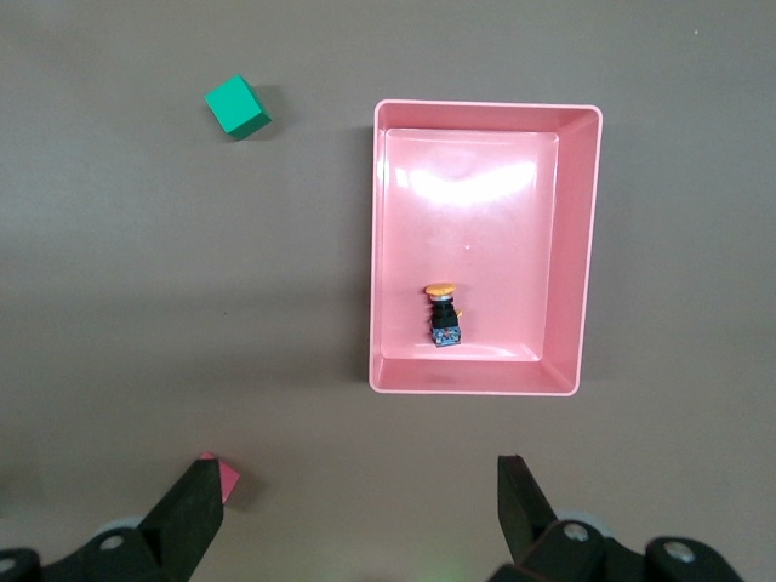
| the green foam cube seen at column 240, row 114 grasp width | 0.053 m |
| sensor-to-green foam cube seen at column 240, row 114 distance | 0.537 m |
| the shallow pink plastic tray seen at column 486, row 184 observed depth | 0.597 m |
